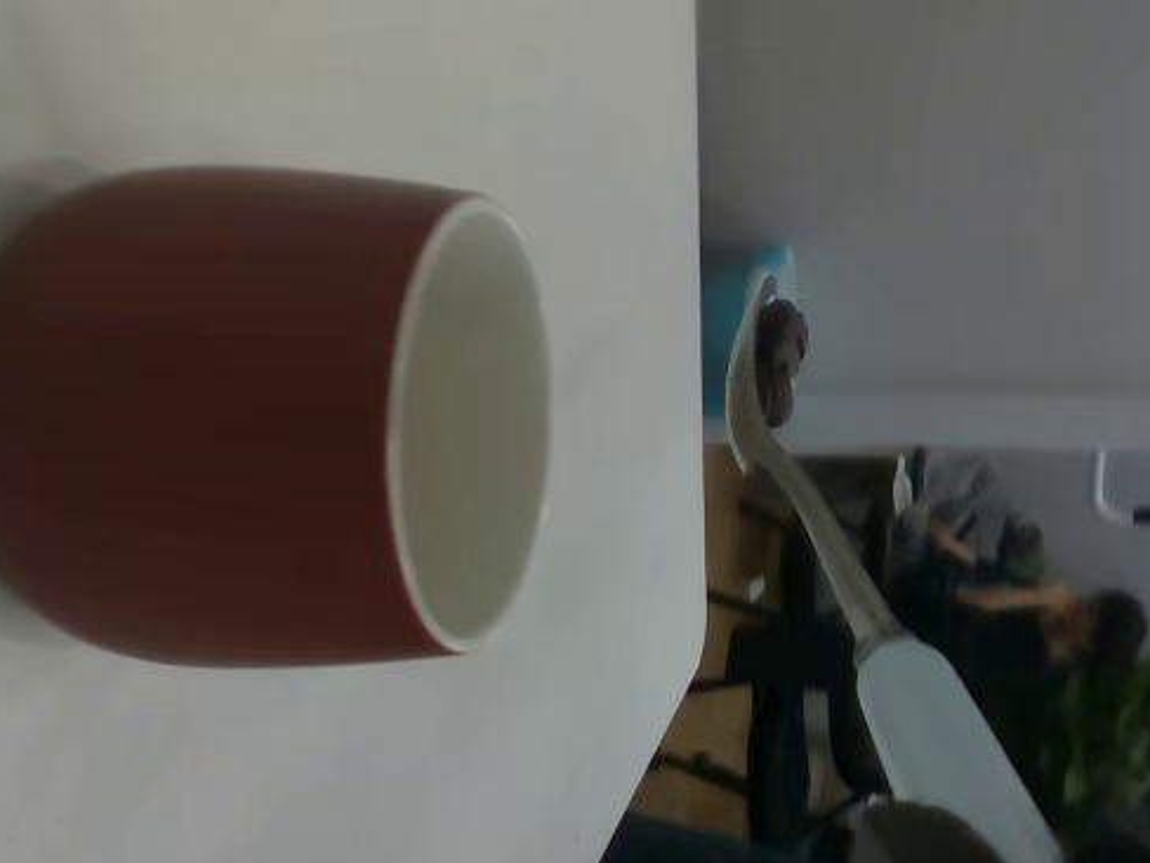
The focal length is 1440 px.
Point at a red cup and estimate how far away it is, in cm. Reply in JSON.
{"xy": [255, 390], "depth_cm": 22.2}
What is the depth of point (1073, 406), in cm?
144.3
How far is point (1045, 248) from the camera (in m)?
1.315
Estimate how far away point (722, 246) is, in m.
1.497
